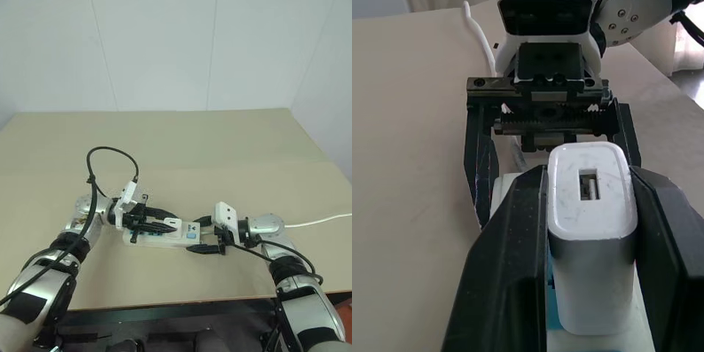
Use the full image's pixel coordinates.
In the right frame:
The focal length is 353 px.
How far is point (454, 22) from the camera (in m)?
0.497
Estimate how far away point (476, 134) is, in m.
0.177
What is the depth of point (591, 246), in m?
0.084
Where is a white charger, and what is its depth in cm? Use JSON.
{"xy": [591, 248], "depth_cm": 8.4}
